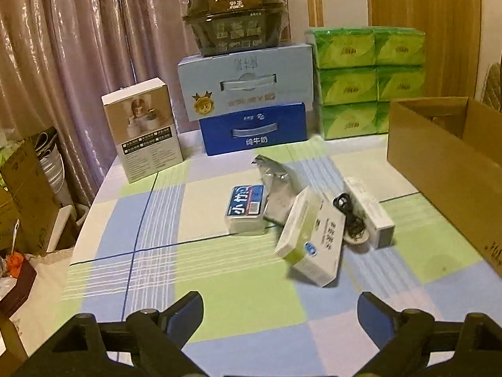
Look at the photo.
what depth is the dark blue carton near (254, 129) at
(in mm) Roughly 591 millimeters.
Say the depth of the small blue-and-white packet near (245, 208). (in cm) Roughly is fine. Roughly 41 centimeters.
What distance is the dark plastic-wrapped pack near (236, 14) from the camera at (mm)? Roughly 446 millimeters.
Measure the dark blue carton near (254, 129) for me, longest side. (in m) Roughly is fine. Roughly 0.22 meters.
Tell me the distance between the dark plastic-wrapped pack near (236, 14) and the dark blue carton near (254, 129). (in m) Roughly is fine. Roughly 0.24 meters.
